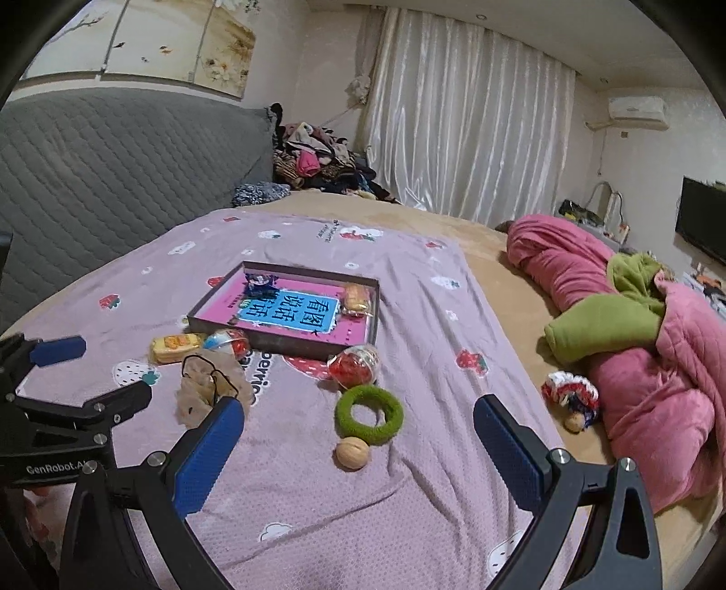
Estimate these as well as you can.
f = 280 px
Q: open gripper how much for the capsule located at [356, 365]?
a. 6 cm
b. 4 cm
A: a. 6 cm
Q: Estimate the real-world distance between the capsule located at [356, 365] and the dark tray located at [317, 349].
a. 16 cm
b. 8 cm
A: b. 8 cm
Q: Tell me: the dark tray located at [317, 349] or the capsule located at [356, 365], which is nearer the camera?
a. the dark tray
b. the capsule
A: b. the capsule
